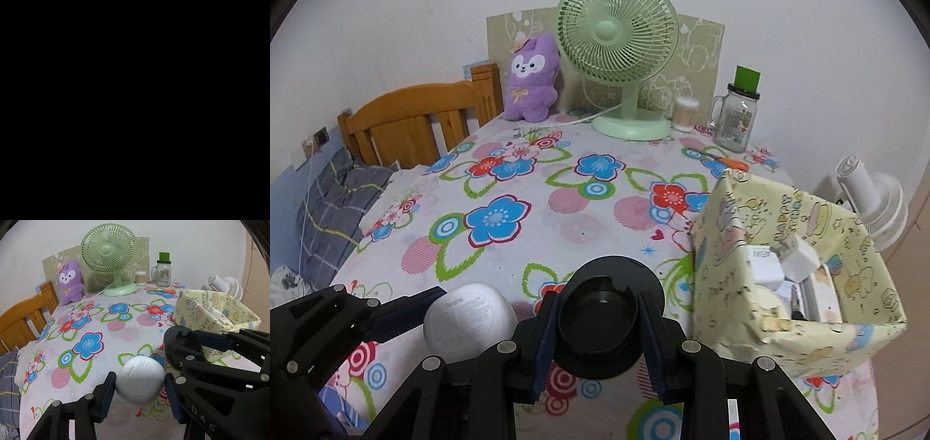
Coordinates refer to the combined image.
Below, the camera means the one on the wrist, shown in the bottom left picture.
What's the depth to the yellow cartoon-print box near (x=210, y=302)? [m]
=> approx. 0.281 m
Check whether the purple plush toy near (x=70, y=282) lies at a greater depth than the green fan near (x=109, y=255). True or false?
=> true
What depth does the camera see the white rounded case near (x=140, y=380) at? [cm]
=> approx. 9.7 cm
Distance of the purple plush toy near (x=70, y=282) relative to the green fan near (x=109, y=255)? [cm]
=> approx. 24.1 cm
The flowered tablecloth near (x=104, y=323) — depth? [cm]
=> approx. 33.4 cm
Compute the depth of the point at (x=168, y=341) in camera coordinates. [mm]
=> approx. 135 mm
